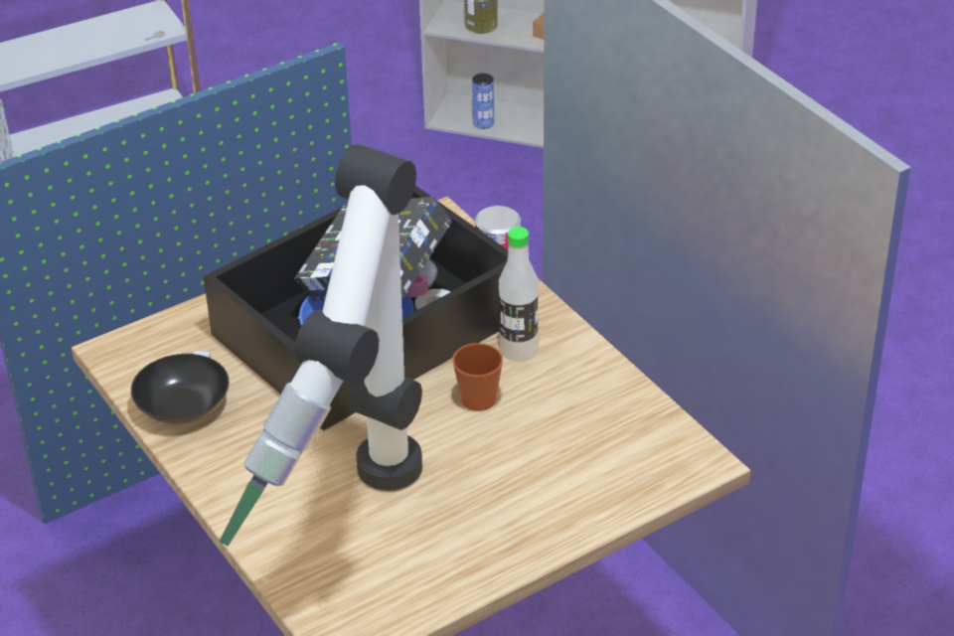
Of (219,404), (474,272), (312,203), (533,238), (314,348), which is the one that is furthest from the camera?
(533,238)

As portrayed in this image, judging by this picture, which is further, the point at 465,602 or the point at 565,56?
the point at 565,56

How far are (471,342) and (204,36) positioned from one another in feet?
7.630

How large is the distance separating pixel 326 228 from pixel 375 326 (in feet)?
1.713

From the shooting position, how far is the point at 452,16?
15.318 ft

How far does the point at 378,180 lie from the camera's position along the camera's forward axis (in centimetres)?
250.5

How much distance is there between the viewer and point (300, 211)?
12.177 ft

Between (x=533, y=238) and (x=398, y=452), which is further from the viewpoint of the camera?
(x=533, y=238)

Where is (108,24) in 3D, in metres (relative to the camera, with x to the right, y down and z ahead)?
(-0.885, -0.705, 4.675)

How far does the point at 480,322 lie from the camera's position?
3.065 m

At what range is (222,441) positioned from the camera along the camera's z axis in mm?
2925

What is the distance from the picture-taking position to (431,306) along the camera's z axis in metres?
2.972

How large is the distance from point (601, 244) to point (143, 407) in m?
0.907

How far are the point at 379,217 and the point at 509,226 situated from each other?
2.168 feet

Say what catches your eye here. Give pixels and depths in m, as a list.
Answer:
- bottle (518, 301): 2.974 m
- bowl (180, 388): 3.013 m

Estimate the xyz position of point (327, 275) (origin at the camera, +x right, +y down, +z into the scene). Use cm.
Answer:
(-23.2, -6.6, 302.0)

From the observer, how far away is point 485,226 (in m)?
3.142

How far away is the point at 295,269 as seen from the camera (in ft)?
10.343
